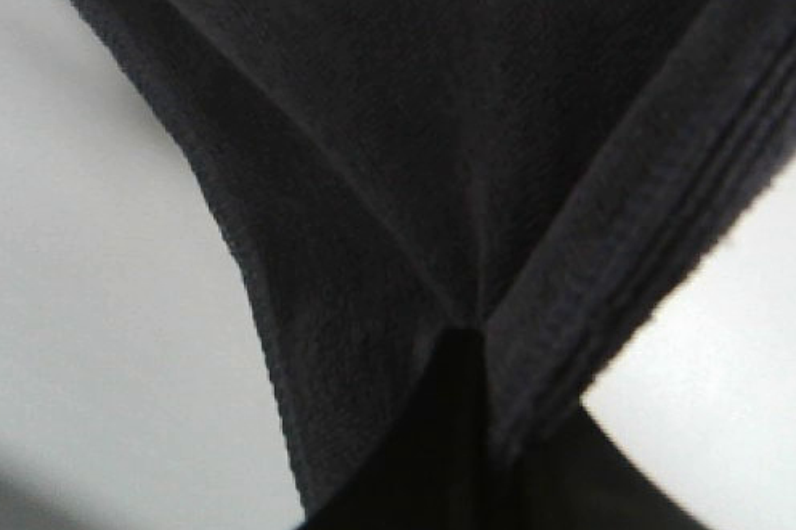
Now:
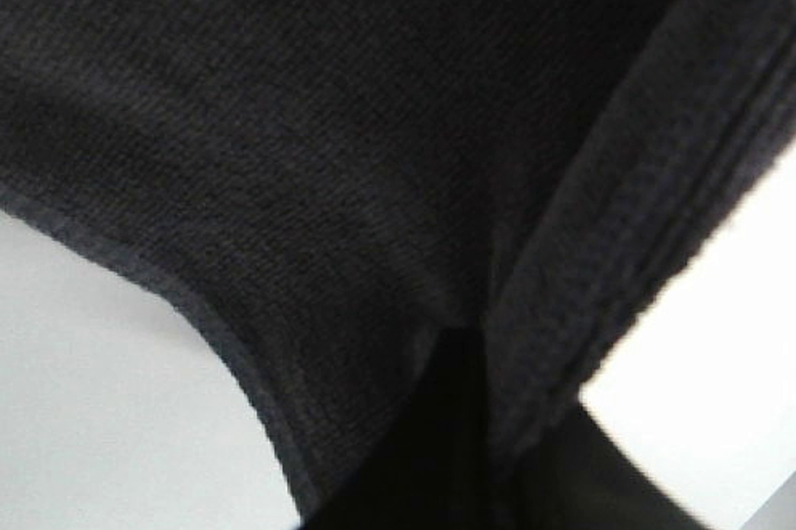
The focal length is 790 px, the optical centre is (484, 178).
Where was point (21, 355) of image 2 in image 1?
hidden
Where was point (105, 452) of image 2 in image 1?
hidden
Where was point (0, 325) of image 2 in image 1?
hidden
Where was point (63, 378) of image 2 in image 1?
hidden
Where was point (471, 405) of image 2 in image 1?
on the gripper
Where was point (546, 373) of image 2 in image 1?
on the gripper
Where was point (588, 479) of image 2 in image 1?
on the gripper
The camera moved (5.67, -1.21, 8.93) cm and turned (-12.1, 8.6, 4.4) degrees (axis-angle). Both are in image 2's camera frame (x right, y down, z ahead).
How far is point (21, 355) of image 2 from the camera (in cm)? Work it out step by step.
Match in image 1: hidden, so can't triangulate
Depth by eye ≈ 14.7 cm
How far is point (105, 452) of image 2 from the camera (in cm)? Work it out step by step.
Match in image 1: hidden, so can't triangulate
Depth by eye ≈ 16.1 cm
